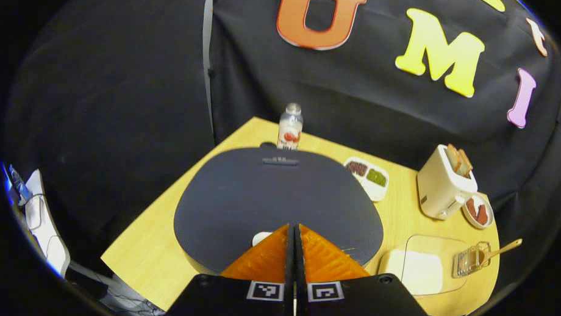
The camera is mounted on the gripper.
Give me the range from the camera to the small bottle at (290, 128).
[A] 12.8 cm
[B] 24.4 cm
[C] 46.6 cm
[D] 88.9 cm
[C] 46.6 cm
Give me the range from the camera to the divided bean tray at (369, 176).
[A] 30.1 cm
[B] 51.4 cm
[B] 51.4 cm
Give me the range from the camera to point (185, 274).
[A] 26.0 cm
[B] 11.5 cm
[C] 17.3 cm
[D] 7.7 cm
[A] 26.0 cm
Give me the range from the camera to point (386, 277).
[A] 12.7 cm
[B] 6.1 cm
[B] 6.1 cm
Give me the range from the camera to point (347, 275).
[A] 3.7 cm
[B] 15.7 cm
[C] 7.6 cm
[C] 7.6 cm
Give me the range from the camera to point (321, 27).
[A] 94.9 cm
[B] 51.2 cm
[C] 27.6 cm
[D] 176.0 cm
[B] 51.2 cm
